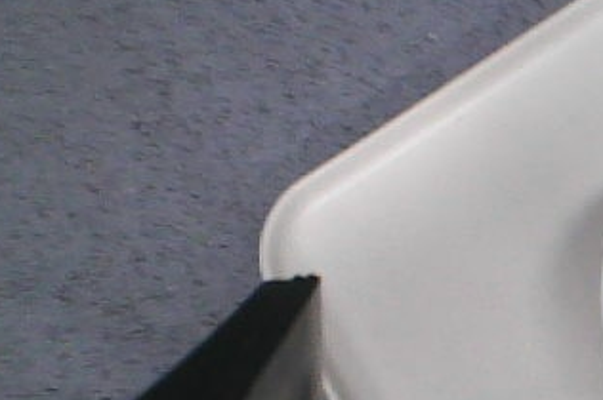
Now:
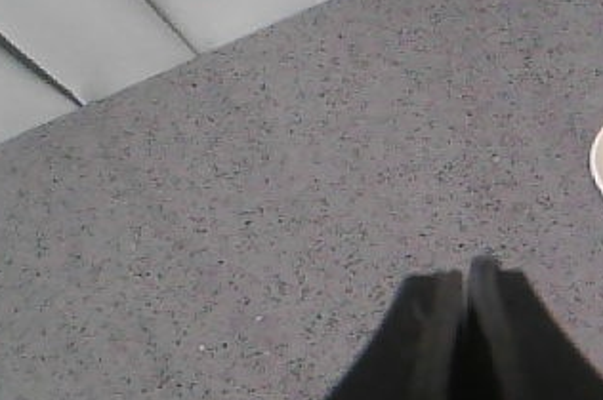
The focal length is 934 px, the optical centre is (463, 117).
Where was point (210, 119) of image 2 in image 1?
out of view
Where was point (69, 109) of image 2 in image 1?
out of view
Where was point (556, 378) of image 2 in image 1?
on the gripper
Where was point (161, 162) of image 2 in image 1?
out of view
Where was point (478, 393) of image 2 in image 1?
on the gripper
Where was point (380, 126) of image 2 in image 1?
out of view
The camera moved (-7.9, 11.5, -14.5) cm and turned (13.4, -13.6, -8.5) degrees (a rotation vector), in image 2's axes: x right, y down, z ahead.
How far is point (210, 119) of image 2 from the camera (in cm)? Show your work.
Match in image 1: out of view, so can't triangulate
Depth by eye ≈ 63.1 cm
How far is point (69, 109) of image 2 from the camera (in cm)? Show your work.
Match in image 1: out of view, so can't triangulate
Depth by eye ≈ 67.3 cm
